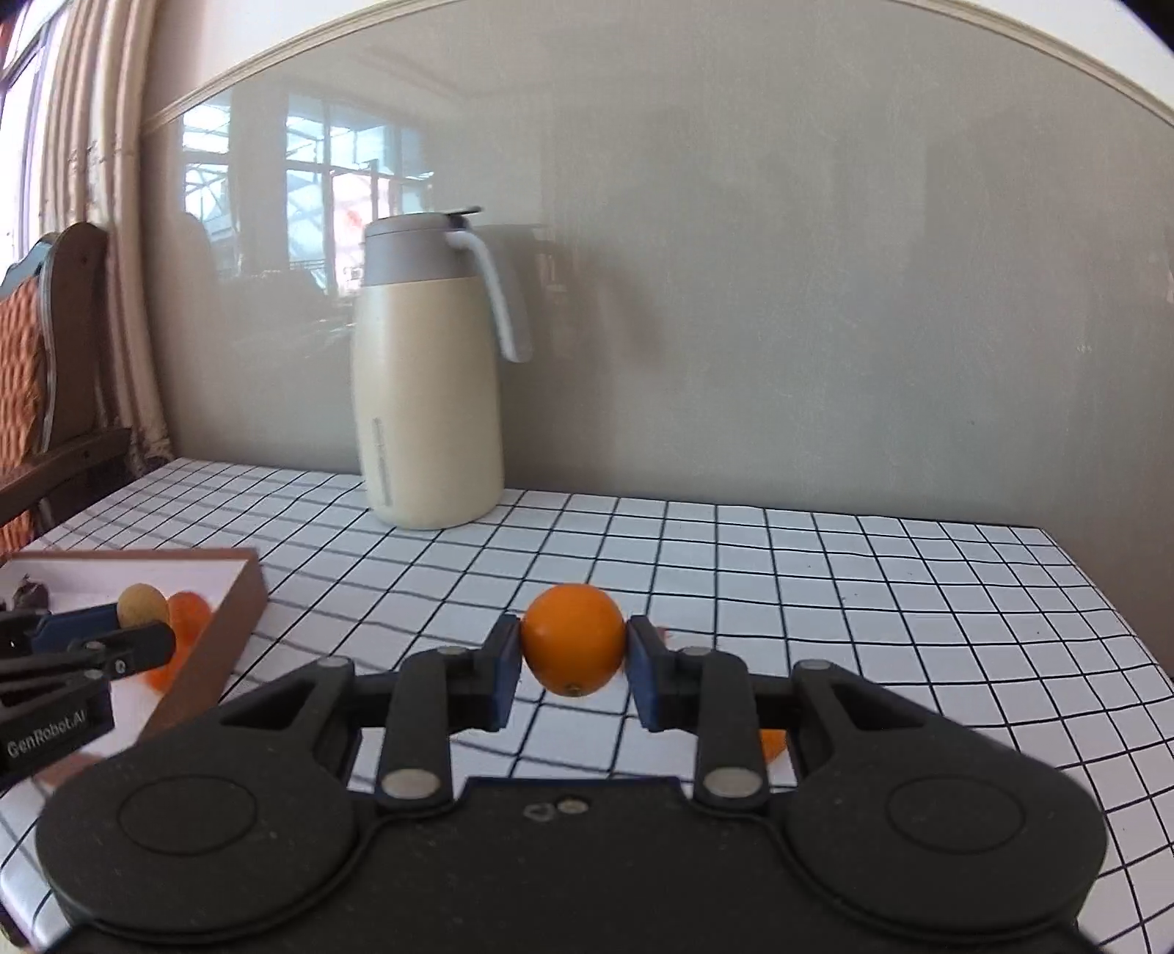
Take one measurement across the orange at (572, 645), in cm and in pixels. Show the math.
Actual size ≈ 2.8 cm
Edges: (572, 584), (572, 696)
Size in the image = 696 − 584 = 112 px
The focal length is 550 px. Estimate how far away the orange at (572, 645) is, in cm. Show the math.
Distance from the camera = focal length × actual size ÷ size in the image = 550 × 2.8 ÷ 112 = 13.8 cm
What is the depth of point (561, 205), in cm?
48.0
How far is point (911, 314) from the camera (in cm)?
43.4
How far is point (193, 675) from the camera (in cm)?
24.8
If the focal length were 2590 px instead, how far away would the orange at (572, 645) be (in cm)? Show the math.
Distance from the camera = focal length × actual size ÷ size in the image = 2590 × 2.8 ÷ 112 = 64.7 cm
